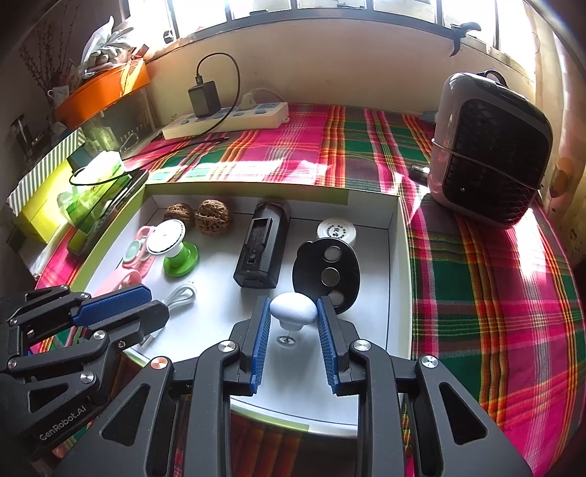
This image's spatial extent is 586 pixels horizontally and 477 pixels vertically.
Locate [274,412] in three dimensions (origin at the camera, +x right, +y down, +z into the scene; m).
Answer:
(-0.009, 0.089, 0.097)

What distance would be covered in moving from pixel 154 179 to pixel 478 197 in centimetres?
38.0

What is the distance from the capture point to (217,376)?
6.1 cm

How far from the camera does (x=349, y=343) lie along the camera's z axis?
8.1 cm

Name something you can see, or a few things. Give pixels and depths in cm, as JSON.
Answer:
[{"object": "white round cap", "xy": [336, 230], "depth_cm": 14.8}, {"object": "white knob", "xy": [293, 308], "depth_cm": 10.9}, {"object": "white box", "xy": [394, 257], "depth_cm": 13.7}, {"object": "black oval disc", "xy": [325, 271], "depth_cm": 12.5}]

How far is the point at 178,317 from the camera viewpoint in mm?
138

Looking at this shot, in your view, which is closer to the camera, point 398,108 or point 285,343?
point 285,343

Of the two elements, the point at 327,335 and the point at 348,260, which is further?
the point at 348,260

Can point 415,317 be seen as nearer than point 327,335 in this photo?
No

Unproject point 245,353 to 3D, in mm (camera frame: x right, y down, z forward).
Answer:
(-17, 39, 74)

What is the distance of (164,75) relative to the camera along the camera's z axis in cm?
36.0

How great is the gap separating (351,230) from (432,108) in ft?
1.284

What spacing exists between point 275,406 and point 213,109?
17.41 inches

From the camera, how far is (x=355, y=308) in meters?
0.132

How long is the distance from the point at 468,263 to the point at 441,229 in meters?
0.039

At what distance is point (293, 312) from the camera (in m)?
0.109

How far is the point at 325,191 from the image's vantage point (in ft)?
0.510

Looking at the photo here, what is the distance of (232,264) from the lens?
16.2cm
